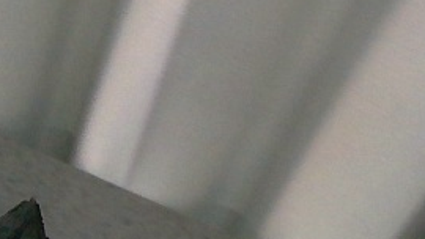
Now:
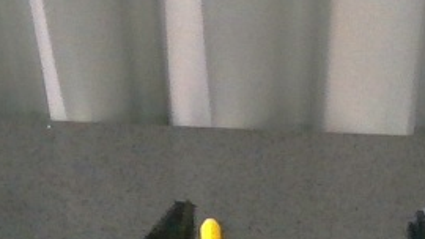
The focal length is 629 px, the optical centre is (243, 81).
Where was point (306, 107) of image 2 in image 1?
[246, 202]
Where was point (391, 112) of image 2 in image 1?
out of view
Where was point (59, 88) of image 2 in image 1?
out of view
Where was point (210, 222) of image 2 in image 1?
out of view
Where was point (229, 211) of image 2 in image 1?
out of view
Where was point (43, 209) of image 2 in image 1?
out of view
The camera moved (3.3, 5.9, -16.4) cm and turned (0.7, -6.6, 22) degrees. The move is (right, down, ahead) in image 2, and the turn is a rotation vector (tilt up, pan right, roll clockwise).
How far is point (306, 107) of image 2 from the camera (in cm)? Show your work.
Same point in image 1: (246, 202)
Lens distortion: small
With the camera's turn undone = (246, 202) rotated by (-0.7, 6.6, -22) degrees = (365, 187)
Disparity in y = 187 - 107 = 80 px
Pixels from centre = 187 - 81 = 106 px
Depth = (focal length · move down - pixels from centre · move ahead) / disparity = (629 · 5.9 - 106 · (-16.4)) / 80 = (3711.1 - (-1738.4)) / 80 = 5449.5 / 80 = 68.1 cm
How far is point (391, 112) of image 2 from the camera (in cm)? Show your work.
Same point in image 1: out of view, so can't triangulate
Depth by eye ≈ 63.9 cm
